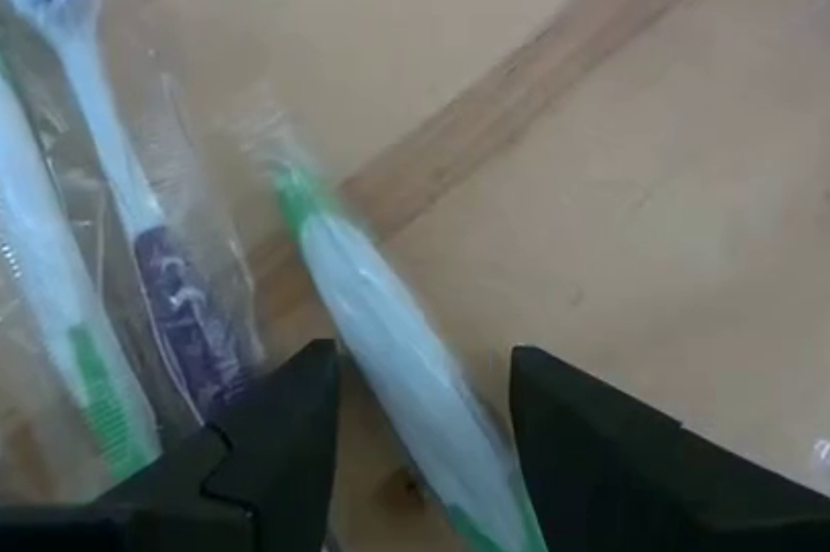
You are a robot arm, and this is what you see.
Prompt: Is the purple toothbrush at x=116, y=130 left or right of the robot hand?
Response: left

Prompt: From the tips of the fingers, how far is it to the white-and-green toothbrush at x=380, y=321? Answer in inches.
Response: 0.6

